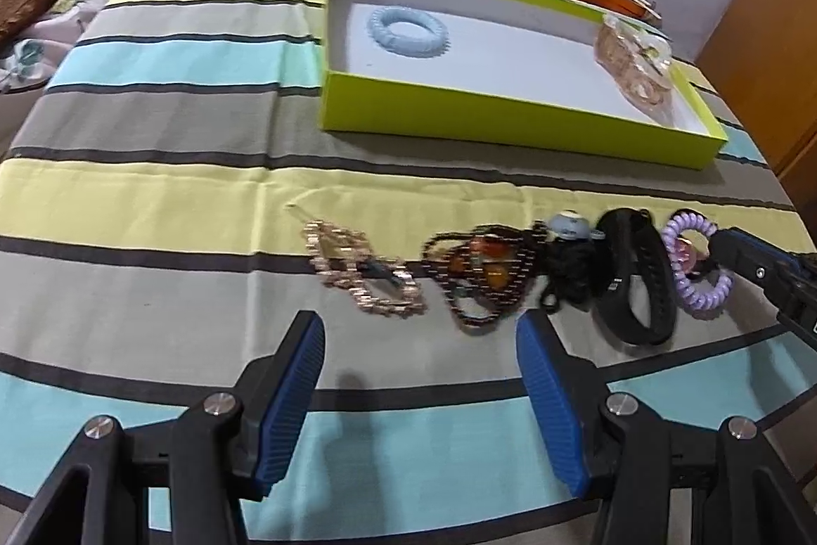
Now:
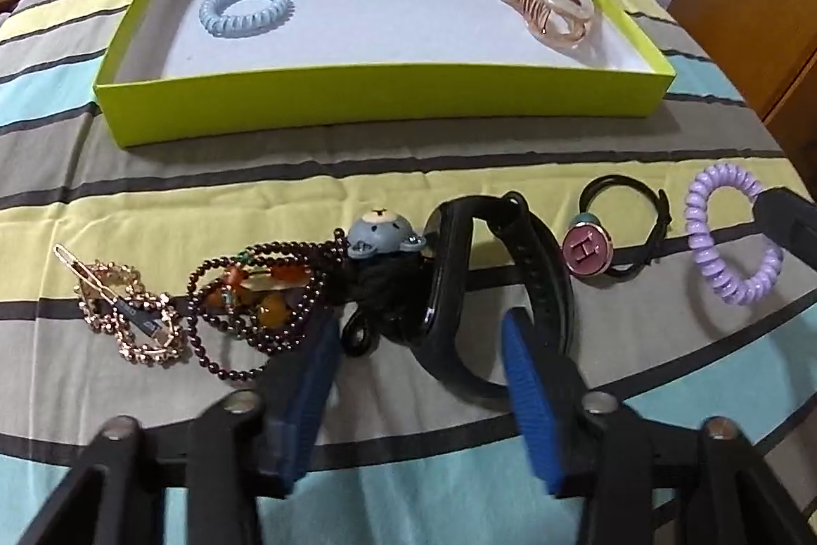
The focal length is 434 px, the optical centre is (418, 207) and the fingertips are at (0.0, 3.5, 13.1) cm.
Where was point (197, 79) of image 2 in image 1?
[405, 85]
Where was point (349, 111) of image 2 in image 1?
[513, 136]
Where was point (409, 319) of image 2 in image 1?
[591, 287]
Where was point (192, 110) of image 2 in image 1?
[393, 110]
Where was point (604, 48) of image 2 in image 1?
[672, 112]
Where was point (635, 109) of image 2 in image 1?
[694, 162]
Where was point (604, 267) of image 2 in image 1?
[688, 271]
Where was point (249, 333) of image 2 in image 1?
[484, 291]
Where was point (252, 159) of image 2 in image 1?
[448, 160]
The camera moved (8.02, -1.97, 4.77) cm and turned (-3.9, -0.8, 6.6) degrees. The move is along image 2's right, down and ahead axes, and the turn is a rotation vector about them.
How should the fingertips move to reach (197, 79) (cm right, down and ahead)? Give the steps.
In image 1: (405, 85)
Lens distortion: too large to triangulate
Depth ≈ 13.7 cm
Right of the camera ≈ -8.0 cm
Down from the camera ≈ -4.6 cm
Offset = (right, down, depth) - fingertips = (-8.0, -4.6, 13.7) - (0.0, 3.5, 13.1) = (-8.0, -8.1, 0.6) cm
Between the fingers? no
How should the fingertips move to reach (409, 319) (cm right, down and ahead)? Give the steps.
In image 1: (591, 287)
Lens distortion: too large to triangulate
Depth ≈ 12.3 cm
Right of the camera = (x - centre x) * depth / focal length = (409 - 418) * 12.3 / 434 = -0.3 cm
Down from the camera = (y - centre y) * depth / focal length = (319 - 207) * 12.3 / 434 = 3.2 cm
Offset = (right, down, depth) - fingertips = (-0.3, 3.2, 12.3) - (0.0, 3.5, 13.1) = (-0.3, -0.3, -0.8) cm
Between the fingers? yes
